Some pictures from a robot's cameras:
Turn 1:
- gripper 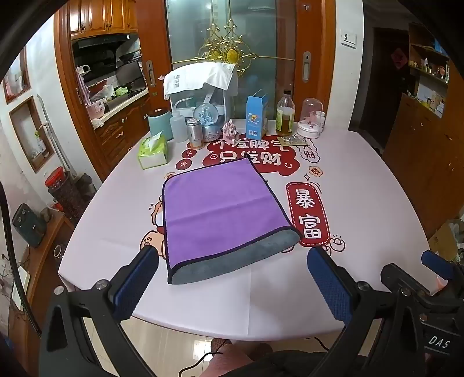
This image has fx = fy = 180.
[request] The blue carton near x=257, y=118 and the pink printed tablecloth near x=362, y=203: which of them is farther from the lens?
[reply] Probably the blue carton.
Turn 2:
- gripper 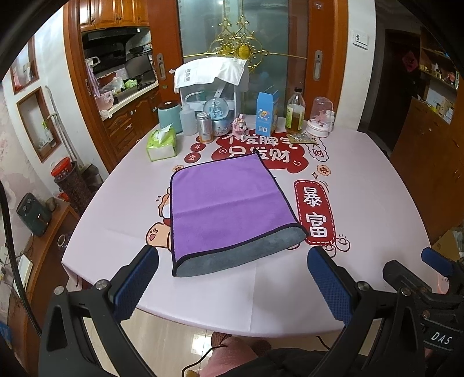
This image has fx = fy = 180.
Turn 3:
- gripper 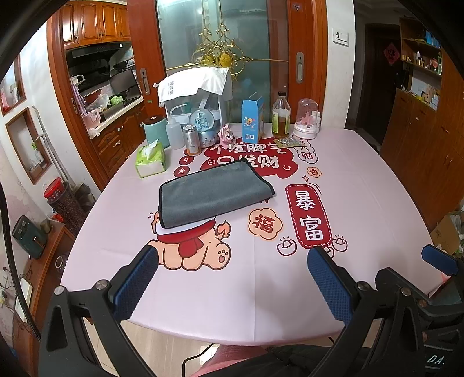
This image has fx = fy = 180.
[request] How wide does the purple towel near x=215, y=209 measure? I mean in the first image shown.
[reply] 296 mm, roughly.
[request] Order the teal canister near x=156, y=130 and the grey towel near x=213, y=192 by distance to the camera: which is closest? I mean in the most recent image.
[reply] Closer: the grey towel
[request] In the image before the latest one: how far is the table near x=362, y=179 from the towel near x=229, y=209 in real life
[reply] Looks like 470 mm.
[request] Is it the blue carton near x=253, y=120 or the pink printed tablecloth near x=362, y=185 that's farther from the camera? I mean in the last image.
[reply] The blue carton, I'd say.
